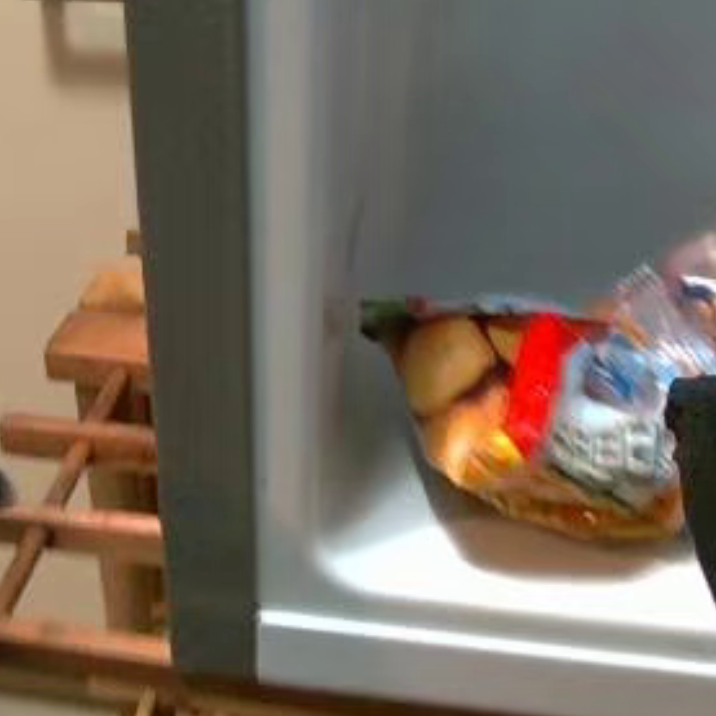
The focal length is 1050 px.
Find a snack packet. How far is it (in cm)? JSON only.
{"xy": [536, 401], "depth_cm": 22.3}
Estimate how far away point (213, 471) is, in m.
0.231
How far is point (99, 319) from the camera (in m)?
0.429
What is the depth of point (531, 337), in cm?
23.4
